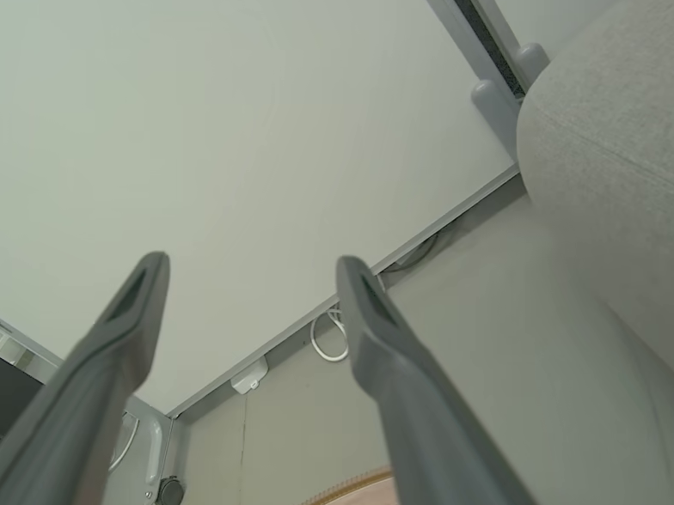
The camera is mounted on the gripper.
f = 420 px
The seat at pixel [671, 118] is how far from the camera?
0.282m
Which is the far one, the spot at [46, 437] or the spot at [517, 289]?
the spot at [517, 289]
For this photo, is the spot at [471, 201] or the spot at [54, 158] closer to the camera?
the spot at [54, 158]
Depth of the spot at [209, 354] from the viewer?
0.887m
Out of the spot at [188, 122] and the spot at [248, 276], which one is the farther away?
the spot at [248, 276]
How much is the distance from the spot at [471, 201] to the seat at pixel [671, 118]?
0.524m
